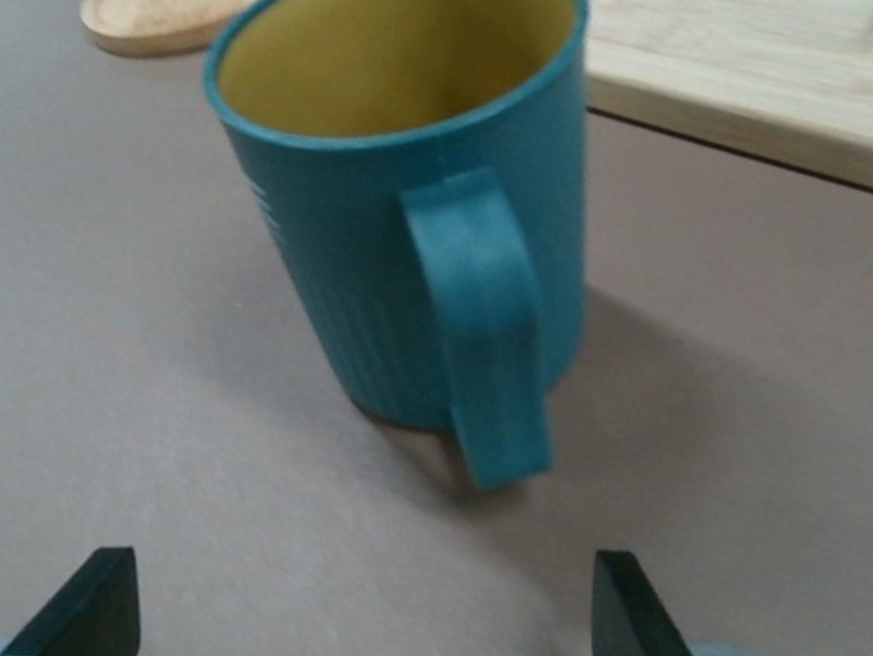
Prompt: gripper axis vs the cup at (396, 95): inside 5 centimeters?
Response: nope

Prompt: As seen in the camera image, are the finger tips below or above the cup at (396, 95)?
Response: below

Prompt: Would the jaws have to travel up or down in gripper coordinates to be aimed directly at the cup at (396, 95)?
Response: up

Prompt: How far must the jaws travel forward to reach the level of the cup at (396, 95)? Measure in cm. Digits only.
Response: 5.9

